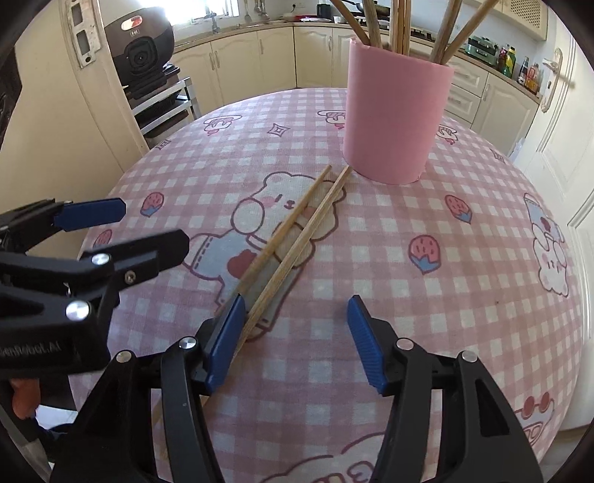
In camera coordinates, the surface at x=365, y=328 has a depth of 89 millimeters.
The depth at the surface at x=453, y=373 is 59 millimeters.
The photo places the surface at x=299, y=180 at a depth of 186 millimeters.
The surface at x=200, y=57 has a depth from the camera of 1037 millimeters.
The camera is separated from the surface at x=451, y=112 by 1187 millimeters.
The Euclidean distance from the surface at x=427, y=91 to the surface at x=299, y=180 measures 123 millimeters.
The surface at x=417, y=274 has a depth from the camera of 134 millimeters.
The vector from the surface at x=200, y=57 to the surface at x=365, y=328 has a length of 1684 millimeters.
